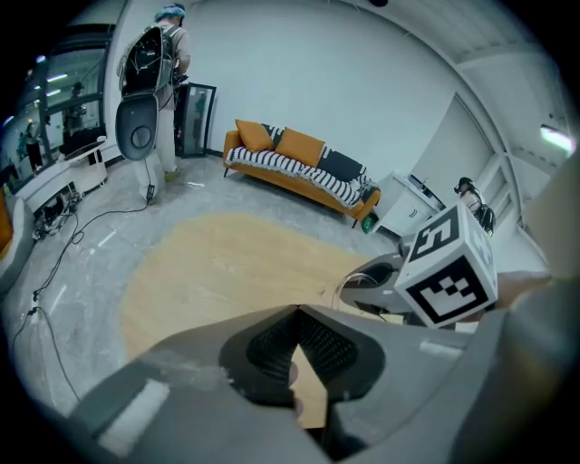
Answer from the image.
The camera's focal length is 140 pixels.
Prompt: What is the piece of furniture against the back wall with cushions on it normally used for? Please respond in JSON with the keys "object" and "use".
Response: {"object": "sofa", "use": "sitting or reclining"}

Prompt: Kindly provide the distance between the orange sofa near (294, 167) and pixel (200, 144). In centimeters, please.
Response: ~157 centimeters

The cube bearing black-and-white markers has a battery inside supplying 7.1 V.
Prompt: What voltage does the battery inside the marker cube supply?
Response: 7.1 V

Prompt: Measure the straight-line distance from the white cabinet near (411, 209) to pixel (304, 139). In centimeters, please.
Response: ~156 centimeters

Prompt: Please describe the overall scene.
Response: This is a wide-angle view of an indoor room with pale walls and a grey floor, seen from behind a gripper with dark jaws. An orange sofa with a striped throw stands against the back wall, and a person wearing a large black backpack stands to its left. A round-edged, light wood-coloured surface lies beyond the gripper, and a cube bearing black-and-white markers is on the right.

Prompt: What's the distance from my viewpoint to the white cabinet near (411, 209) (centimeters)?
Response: ~139 centimeters

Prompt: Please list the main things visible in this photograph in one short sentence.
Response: The photograph shows a gripper, a cube with black-and-white markers, a sofa with cushions, a white cabinet, cables on the floor and people wearing backpacks.

